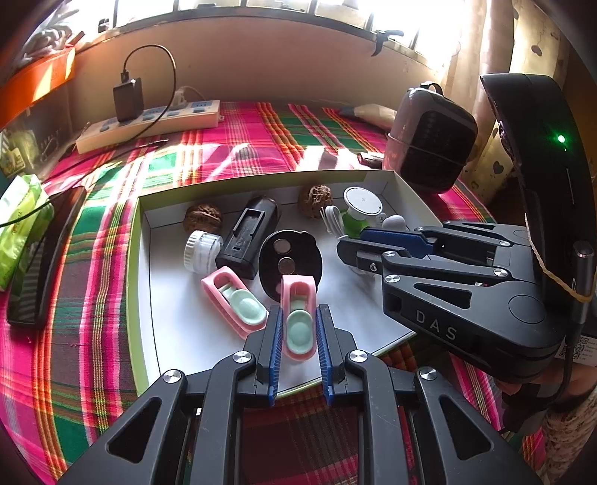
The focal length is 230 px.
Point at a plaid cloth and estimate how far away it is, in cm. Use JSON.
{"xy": [316, 441], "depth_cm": 9.8}
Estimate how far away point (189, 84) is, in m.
0.334
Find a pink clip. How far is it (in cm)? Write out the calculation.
Location: (299, 292)
Edges: (298, 275), (298, 360)
Apparent size = 360 - 275 = 85 px
Real size: about 4.5 cm
Distance from the camera = focal length * real size / apparent size = 230 * 4.5 / 85 = 12.2 cm
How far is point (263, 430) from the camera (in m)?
0.098
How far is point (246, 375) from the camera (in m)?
0.073
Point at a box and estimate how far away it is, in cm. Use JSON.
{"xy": [175, 327], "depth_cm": 12.2}
